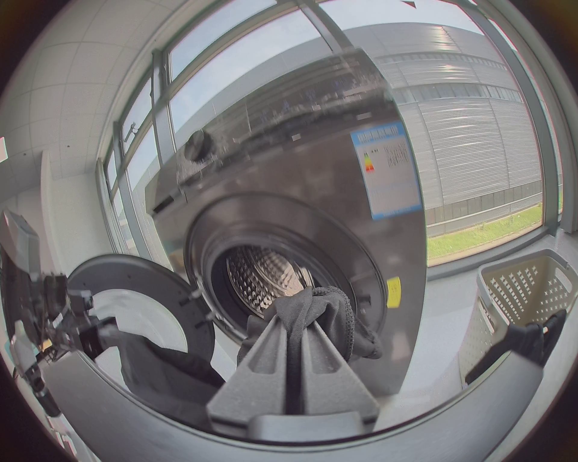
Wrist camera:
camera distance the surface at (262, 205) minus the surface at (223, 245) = -51 millimeters.
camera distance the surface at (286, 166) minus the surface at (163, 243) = -175 millimeters.
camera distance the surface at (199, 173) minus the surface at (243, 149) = 40 millimeters.
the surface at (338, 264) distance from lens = 228 millimeters.
